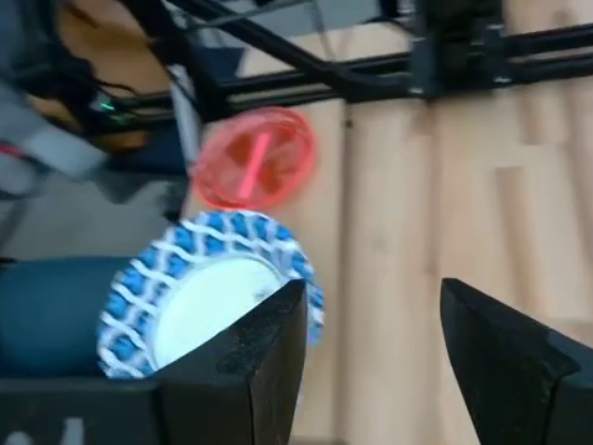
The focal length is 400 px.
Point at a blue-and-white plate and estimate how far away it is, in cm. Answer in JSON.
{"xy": [201, 297], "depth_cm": 38.3}
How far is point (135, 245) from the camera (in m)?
1.52
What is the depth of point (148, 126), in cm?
68.3
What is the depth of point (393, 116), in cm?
53.5
